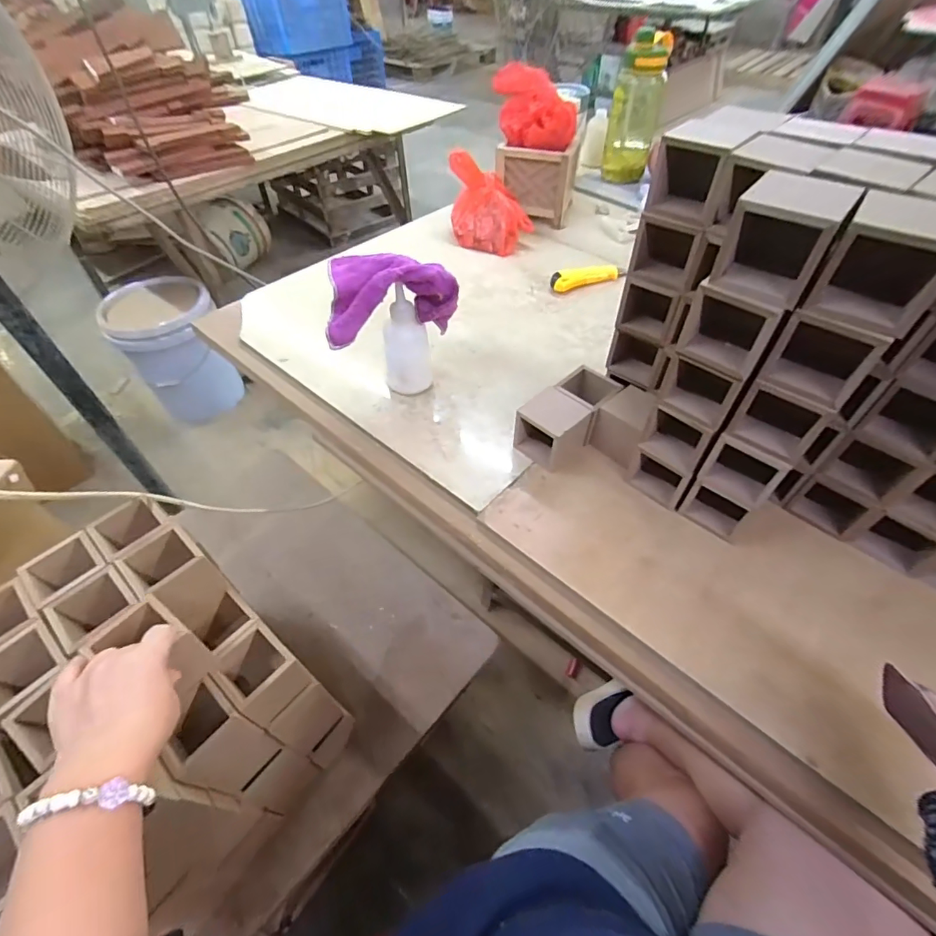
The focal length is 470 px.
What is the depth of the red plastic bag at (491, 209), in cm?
90.0
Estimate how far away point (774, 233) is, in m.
0.305
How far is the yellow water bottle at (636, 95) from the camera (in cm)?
103.1
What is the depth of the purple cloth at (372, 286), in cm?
55.9
